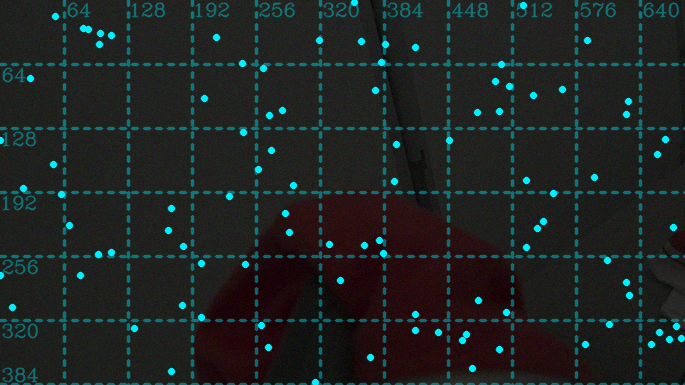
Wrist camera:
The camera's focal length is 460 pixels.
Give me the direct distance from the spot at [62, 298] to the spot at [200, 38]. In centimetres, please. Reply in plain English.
Just about 34.3 cm.
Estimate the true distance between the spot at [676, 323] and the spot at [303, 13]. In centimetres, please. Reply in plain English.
Around 59.2 cm.
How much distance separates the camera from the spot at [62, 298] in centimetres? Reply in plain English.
Close to 53.1 cm.
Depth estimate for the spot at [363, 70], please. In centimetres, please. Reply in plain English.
That's 71.2 cm.
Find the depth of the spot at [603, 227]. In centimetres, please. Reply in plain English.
67.0 cm or so.
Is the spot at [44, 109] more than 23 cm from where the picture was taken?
yes
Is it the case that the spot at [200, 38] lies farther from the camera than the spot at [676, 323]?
yes
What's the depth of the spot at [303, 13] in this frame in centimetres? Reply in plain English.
Around 65.0 cm.
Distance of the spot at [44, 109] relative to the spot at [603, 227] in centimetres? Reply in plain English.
I get 75.2 cm.
